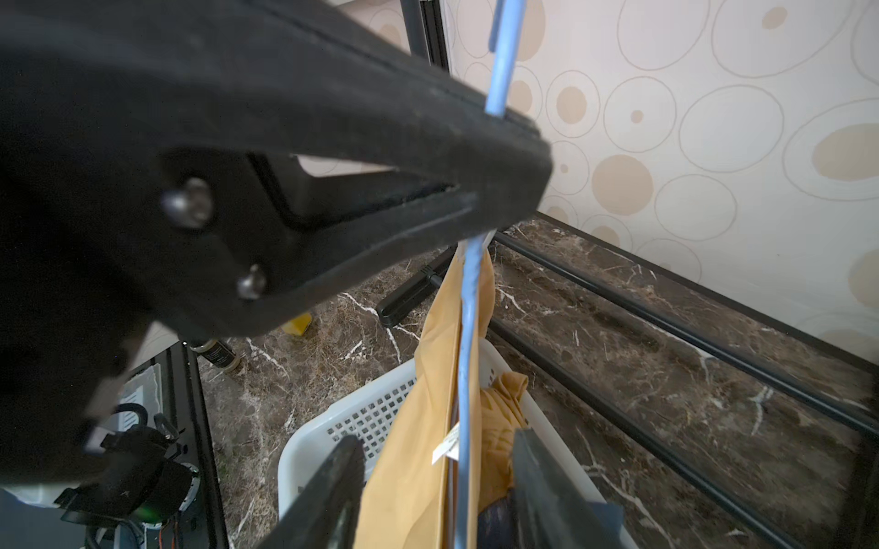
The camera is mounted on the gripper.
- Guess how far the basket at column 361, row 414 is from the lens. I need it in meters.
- About 0.36 meters
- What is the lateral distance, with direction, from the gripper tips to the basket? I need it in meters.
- Left 0.09 meters
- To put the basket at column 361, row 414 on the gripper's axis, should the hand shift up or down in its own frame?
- Down
